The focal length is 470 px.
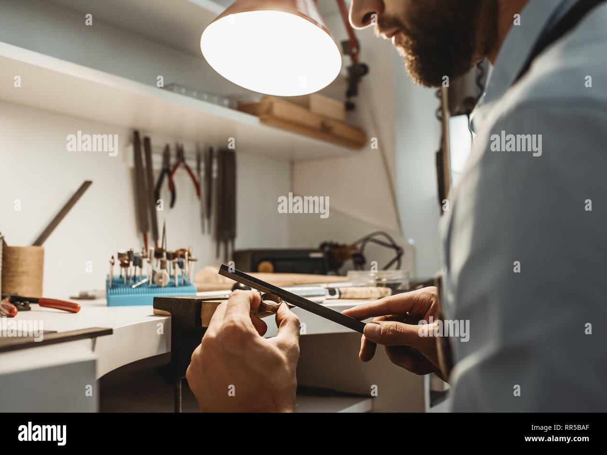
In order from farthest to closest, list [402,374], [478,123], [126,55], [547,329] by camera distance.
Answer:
[126,55]
[402,374]
[478,123]
[547,329]

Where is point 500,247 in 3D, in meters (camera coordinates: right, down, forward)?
(0.12, 0.01, 0.29)

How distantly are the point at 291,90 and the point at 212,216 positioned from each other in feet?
2.91

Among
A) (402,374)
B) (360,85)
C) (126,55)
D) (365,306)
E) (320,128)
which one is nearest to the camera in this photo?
(365,306)

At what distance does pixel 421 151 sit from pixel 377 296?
3.81 ft

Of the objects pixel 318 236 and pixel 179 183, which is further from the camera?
pixel 318 236

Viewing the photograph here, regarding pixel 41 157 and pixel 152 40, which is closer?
pixel 41 157

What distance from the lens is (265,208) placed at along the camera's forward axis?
6.90 ft

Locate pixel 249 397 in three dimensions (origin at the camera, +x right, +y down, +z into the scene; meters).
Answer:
(-0.06, 0.19, 0.51)

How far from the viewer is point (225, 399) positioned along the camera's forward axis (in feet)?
1.73

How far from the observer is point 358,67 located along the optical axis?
206cm

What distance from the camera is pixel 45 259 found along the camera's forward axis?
131 cm

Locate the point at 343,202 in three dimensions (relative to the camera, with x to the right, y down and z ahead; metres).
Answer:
(0.19, -0.11, 2.16)

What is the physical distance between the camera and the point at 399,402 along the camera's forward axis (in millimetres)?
1253

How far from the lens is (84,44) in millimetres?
1392

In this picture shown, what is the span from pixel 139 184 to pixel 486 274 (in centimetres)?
142

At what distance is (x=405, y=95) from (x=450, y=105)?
282 mm

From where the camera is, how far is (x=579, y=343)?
0.27 meters

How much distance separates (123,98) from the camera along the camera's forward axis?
124 cm

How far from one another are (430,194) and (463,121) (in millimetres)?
336

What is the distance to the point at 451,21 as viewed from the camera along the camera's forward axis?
483 millimetres
